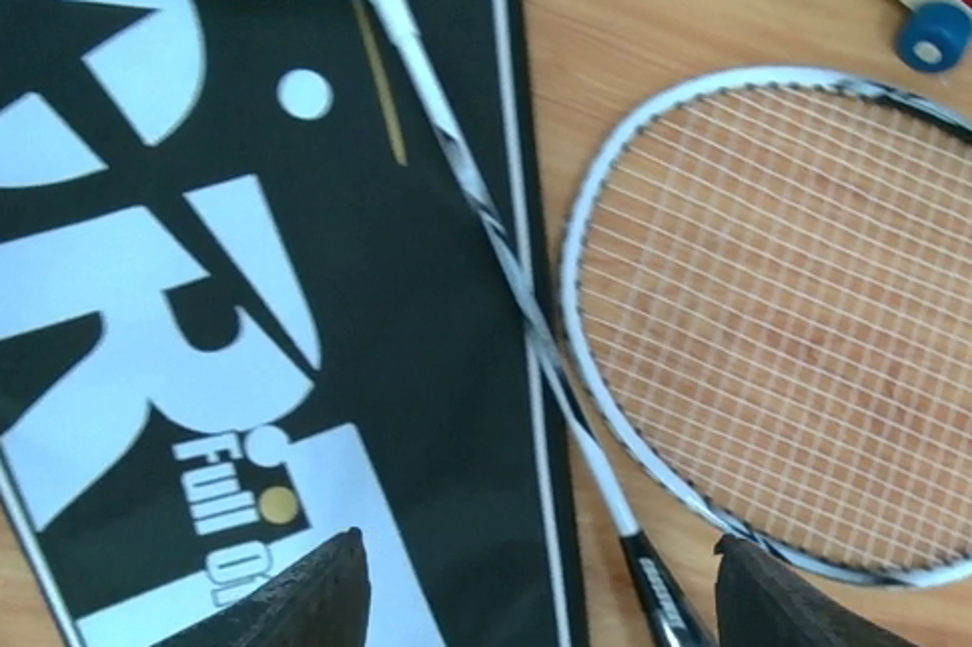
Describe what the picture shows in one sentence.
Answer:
A blurry view from above shows a strung racket head, a thin white and black shaft, and a black item with large white graphics on a wood-grain surface, with a gripper's dark fingertips at the bottom.
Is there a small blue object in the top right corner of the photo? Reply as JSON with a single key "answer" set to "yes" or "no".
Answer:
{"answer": "yes"}
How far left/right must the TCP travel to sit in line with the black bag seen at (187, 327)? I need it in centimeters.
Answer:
11.5 cm left
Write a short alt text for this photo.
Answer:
Badminton gear and a black item with bold white lettering lie on a wooden surface, seen between two dark gripper fingers.
